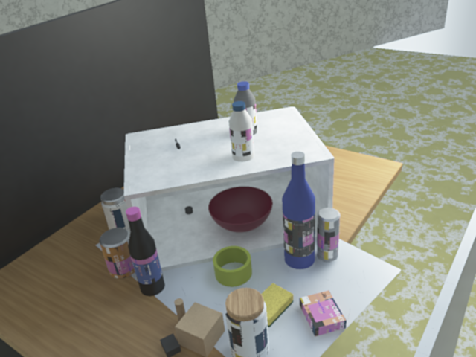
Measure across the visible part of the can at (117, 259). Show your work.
True span ≈ 12.4 cm
Edge pixels: (113, 228), (120, 278)
Span in the image = √((120 − 113)² + (278 − 228)²) = 50 px
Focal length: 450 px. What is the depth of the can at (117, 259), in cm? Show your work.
Distance from the camera = focal length × true span / span in the image = 450 × 12.4 / 50 = 111.6 cm
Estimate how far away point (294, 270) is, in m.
1.104
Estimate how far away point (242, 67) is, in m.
4.652
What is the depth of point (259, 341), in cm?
85.6
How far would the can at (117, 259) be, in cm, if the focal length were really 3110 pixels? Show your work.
Distance from the camera = focal length × true span / span in the image = 3110 × 12.4 / 50 = 771.3 cm
